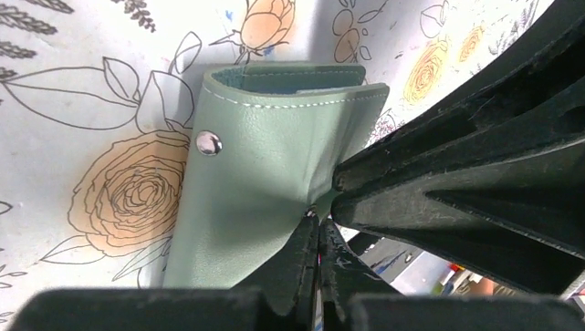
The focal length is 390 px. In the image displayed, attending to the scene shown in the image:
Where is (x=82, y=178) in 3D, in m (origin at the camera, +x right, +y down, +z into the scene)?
(-0.048, 0.003, 0.094)

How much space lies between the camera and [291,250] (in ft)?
0.347

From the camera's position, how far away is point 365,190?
0.414 feet

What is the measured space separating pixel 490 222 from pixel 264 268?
0.250 feet

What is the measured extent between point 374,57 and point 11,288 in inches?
5.25

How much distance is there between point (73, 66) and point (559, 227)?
0.430 feet

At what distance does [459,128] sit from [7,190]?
0.397ft

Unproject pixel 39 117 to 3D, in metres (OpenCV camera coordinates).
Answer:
(-0.049, -0.009, 0.080)

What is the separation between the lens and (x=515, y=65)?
0.368ft

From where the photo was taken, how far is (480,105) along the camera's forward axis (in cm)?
11.9

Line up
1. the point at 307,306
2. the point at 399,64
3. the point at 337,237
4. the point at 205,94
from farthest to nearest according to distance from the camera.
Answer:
1. the point at 399,64
2. the point at 337,237
3. the point at 205,94
4. the point at 307,306

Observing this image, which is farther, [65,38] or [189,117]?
[189,117]

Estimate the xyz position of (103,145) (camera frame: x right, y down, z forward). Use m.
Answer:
(-0.043, -0.005, 0.093)

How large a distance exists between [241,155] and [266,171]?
0.011 m

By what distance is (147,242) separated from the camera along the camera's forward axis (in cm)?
12.0

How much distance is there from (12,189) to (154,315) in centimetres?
6.9

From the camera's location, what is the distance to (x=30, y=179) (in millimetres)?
86

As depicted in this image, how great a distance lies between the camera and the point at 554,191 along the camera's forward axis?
0.109 meters

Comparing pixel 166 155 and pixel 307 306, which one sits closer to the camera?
pixel 307 306

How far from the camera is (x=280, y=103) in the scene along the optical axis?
0.101 meters

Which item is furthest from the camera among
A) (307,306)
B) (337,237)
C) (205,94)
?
(337,237)

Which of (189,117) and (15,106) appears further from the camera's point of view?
(189,117)

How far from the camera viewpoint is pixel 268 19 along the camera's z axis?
106mm
